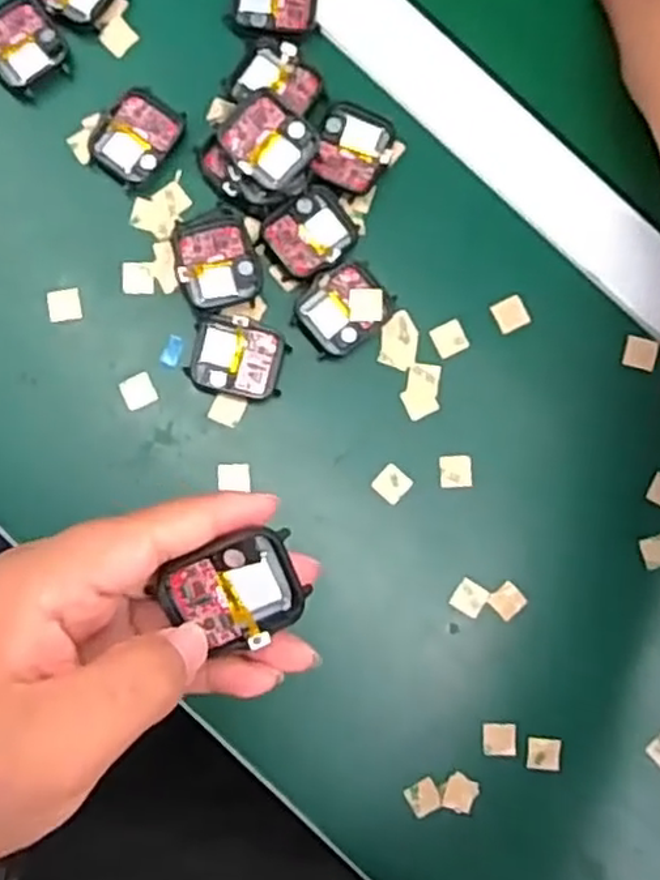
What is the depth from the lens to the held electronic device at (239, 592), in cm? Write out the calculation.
Edges: (152, 600), (287, 534)
Physical size parallel to the image plane ≈ 4.8 cm
Apparent size = √((287 − 152)² + (600 − 534)²) = 150 px
Focal length ≈ 820 px
Depth = focal length × physical size / apparent size = 820 × 4.8 / 150 = 26.2 cm
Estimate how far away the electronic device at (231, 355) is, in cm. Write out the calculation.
Edges: (192, 348), (282, 370)
Physical size parallel to the image plane ≈ 4.6 cm
Apparent size = √((282 − 192)² + (370 − 348)²) = 93 px
Depth = focal length × physical size / apparent size = 820 × 4.6 / 93 = 40.6 cm
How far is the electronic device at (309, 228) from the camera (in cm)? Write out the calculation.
Edges: (272, 260), (345, 210)
Physical size parallel to the image plane ≈ 4.4 cm
Apparent size = √((345 − 272)² + (260 − 210)²) = 88 px
Depth = focal length × physical size / apparent size = 820 × 4.4 / 88 = 41.0 cm
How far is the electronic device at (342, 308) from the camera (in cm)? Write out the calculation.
Edges: (307, 338), (377, 279)
Physical size parallel to the image plane ≈ 4.6 cm
Apparent size = √((377 − 307)² + (338 − 279)²) = 92 px
Depth = focal length × physical size / apparent size = 820 × 4.6 / 92 = 41.0 cm
